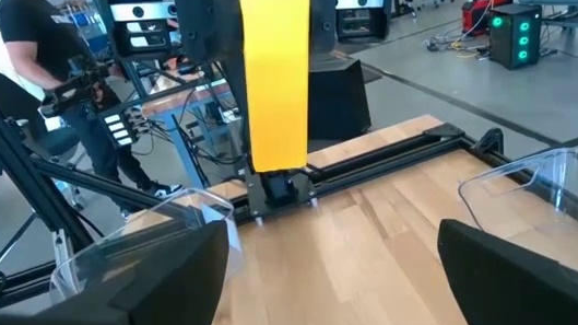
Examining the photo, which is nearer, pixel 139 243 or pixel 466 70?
pixel 139 243

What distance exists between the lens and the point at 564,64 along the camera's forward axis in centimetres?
296.4

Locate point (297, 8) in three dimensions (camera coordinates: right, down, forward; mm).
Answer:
(4, -69, 161)

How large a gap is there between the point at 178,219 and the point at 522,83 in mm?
3155

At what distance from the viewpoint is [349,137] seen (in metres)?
2.649

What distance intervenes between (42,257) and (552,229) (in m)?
2.810

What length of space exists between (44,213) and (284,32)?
1.939 feet

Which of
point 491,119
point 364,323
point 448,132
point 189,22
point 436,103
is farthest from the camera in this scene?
point 436,103

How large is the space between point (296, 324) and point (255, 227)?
236 millimetres

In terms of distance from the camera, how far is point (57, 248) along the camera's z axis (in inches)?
23.40

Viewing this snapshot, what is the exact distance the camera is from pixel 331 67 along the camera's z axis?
100.37 inches

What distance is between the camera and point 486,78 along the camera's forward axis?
313.0 cm

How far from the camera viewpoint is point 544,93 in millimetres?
2582

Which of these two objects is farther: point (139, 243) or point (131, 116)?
point (131, 116)

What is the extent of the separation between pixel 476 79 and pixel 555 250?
3.192m

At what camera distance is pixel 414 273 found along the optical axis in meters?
0.452

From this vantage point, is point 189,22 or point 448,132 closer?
point 189,22

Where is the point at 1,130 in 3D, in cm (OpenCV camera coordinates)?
(-41.0, -4.5, 52.5)

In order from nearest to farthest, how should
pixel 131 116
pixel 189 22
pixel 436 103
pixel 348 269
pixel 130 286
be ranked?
pixel 130 286, pixel 189 22, pixel 348 269, pixel 131 116, pixel 436 103

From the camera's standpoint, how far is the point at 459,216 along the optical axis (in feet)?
1.707

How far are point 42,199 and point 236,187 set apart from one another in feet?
1.124

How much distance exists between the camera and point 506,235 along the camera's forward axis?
1.511 feet

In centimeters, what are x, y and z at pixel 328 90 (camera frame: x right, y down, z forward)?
(28.5, -51.5, 255.1)
